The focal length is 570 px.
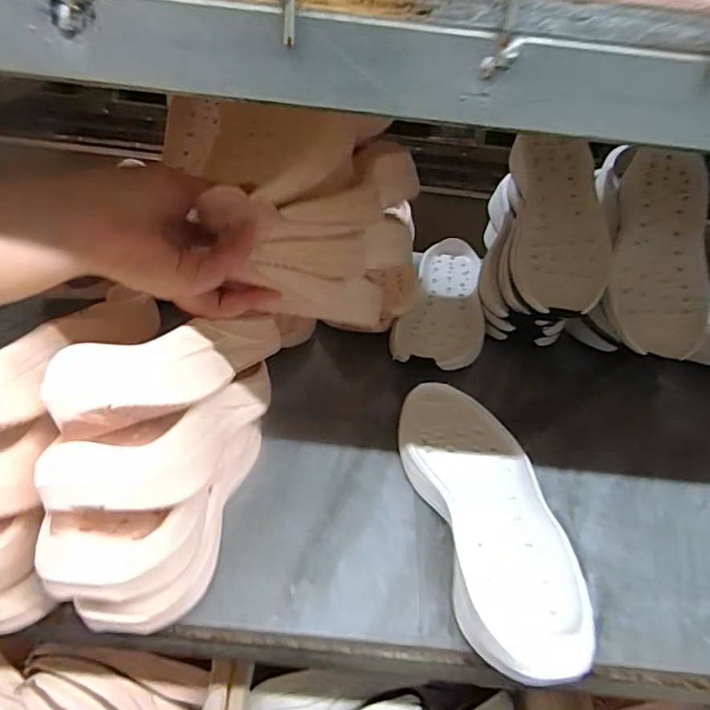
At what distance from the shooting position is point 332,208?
1.159 feet

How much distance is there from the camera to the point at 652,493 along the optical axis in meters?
0.531

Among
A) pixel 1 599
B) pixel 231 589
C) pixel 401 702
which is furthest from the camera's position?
pixel 401 702

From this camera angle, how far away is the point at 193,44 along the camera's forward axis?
18.4 centimetres

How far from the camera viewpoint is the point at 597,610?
433 mm

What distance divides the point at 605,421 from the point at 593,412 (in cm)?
1.5

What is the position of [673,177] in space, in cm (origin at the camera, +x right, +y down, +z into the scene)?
(36.2, -20.2, 64.9)

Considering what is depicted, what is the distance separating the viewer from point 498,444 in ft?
1.766

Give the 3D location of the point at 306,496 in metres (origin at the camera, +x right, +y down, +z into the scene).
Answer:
(-0.043, 0.124, 0.500)

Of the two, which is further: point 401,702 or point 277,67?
point 401,702

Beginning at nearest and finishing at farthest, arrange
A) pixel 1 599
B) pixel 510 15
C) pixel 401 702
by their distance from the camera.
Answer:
pixel 510 15, pixel 1 599, pixel 401 702

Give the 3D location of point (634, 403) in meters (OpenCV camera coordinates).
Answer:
(0.300, 0.052, 0.614)

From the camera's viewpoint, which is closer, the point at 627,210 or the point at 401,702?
the point at 627,210

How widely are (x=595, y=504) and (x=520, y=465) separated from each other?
0.079m

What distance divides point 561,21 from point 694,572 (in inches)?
17.90

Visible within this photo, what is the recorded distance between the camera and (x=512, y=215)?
0.725m

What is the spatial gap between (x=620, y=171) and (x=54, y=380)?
2.331 ft

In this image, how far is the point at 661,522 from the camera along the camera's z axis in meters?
0.501

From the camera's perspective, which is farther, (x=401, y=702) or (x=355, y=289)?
(x=401, y=702)

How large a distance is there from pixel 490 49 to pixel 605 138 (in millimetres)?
50

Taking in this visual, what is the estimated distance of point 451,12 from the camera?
0.576 feet

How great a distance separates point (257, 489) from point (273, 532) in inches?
1.95

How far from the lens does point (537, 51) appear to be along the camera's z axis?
0.590ft
